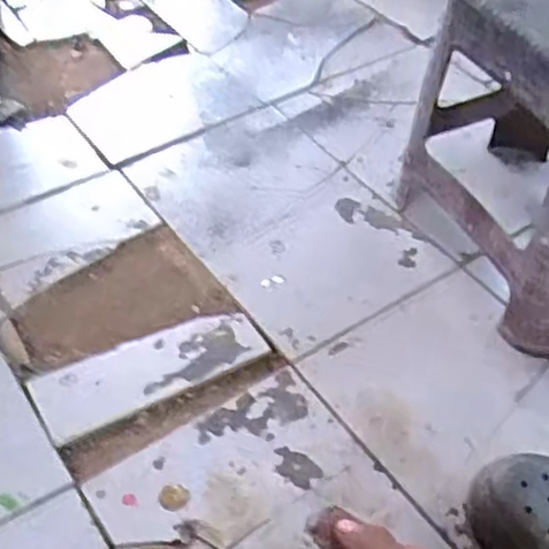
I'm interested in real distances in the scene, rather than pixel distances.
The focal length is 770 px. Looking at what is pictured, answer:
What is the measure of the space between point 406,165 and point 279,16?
491 millimetres

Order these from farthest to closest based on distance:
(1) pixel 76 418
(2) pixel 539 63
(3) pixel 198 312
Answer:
1. (3) pixel 198 312
2. (1) pixel 76 418
3. (2) pixel 539 63

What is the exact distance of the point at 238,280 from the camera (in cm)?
90.7

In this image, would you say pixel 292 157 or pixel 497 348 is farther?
pixel 292 157

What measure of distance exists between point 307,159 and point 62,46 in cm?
46.7

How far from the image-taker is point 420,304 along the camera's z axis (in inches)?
34.48

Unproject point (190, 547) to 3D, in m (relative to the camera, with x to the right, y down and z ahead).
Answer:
(-0.076, 0.247, 0.683)

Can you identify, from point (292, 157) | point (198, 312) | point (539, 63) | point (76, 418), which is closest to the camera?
point (539, 63)

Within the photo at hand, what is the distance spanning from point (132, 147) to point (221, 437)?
47.5 centimetres

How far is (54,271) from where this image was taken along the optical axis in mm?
918

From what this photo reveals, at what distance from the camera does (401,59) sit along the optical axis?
1.218 meters

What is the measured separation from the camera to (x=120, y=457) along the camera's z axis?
0.751 m

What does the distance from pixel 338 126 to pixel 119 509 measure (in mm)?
634

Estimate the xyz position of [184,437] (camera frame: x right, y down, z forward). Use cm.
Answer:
(-8.9, 16.4, 76.2)

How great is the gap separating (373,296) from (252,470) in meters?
0.257

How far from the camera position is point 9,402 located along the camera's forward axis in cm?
78.7

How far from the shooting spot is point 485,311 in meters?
0.867

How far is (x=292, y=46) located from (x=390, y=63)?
155mm

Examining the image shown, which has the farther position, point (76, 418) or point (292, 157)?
point (292, 157)

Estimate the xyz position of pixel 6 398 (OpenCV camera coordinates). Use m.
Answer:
(-0.274, 0.128, 0.788)

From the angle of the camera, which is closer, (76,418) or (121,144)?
(76,418)

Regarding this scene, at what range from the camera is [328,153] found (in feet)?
3.495

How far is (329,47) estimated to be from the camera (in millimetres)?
1240
